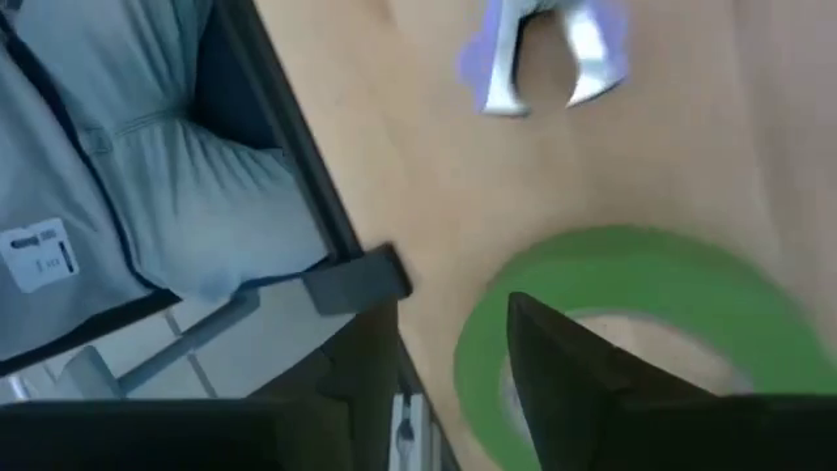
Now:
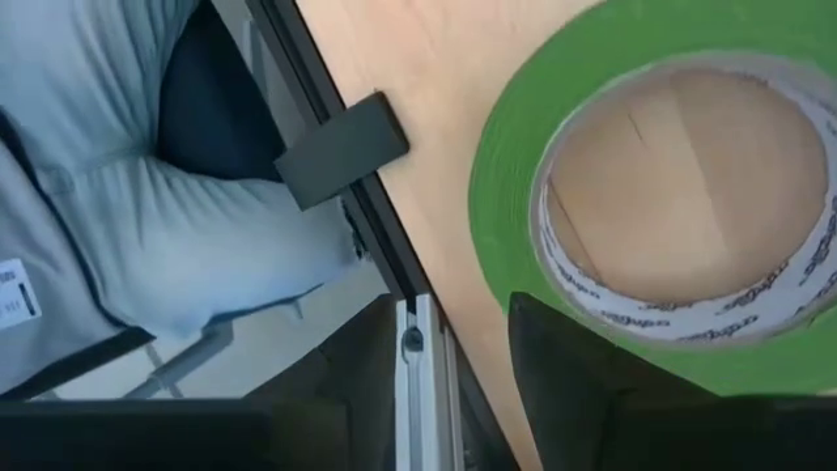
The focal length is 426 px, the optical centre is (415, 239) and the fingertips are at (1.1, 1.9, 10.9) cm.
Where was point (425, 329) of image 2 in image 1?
[417, 424]
